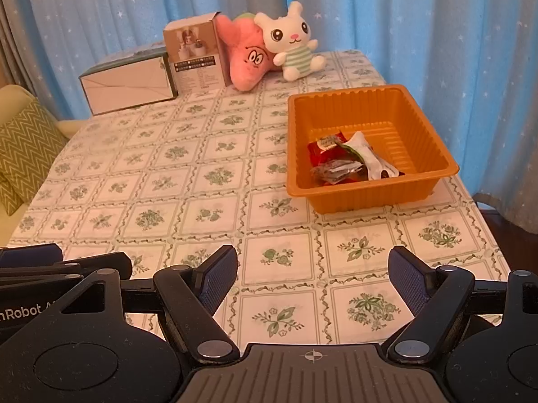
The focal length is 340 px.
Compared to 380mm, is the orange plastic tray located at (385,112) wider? No
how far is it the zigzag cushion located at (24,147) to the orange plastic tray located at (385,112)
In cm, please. 140.4cm
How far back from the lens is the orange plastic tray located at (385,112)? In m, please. 0.605m
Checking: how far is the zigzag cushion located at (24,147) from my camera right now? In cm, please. 103.1cm
